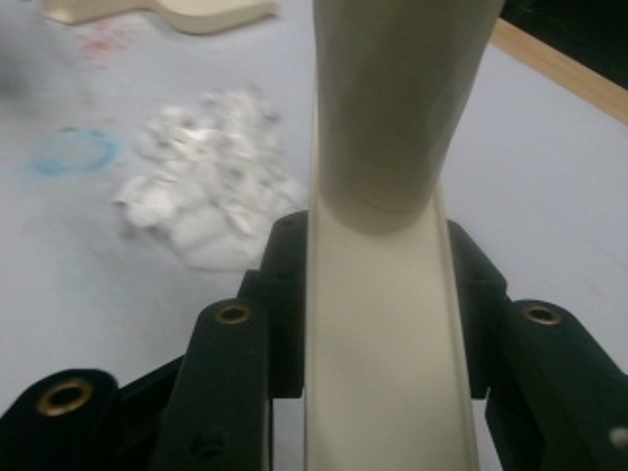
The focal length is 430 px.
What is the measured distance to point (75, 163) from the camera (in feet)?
0.94

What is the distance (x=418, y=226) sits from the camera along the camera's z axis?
0.290 ft

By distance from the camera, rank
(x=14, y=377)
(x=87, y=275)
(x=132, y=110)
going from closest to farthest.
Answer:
(x=14, y=377) → (x=87, y=275) → (x=132, y=110)

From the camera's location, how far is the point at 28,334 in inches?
8.52

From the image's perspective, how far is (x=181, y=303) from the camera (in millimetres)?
233

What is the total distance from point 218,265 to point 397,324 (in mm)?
186

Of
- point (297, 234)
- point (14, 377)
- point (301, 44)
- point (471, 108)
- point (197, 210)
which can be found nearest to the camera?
point (297, 234)

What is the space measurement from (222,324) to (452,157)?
28.7cm

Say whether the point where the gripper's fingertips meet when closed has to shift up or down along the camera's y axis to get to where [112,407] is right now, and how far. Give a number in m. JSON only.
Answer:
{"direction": "down", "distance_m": 0.017}

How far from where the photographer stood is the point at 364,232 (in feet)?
0.29

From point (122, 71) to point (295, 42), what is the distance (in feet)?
0.50

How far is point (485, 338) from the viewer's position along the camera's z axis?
78mm

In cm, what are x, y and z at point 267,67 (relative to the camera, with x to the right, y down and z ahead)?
(-3.9, -14.5, 37.0)

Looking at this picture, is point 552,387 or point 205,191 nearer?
point 552,387

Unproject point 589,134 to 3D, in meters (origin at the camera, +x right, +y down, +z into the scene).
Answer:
(0.235, -0.086, 0.352)

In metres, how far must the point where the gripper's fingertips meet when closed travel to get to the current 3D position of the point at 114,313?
0.17

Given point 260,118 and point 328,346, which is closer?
point 328,346

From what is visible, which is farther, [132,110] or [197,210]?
[132,110]

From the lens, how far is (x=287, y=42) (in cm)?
39.7

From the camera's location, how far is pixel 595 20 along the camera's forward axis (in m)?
1.51

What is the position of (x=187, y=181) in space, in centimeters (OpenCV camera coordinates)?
(-8.2, -3.5, 28.0)

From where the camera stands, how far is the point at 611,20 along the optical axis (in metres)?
1.46

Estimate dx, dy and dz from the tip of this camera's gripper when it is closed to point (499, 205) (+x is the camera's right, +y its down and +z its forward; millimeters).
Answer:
(118, -28, 184)

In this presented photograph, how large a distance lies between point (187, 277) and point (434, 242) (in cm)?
18.4

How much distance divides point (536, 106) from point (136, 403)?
1.323 feet

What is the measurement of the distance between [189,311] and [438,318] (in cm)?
18.0

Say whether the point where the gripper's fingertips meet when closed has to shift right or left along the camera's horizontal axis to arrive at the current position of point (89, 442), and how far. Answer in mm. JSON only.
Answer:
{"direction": "left", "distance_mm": 40}
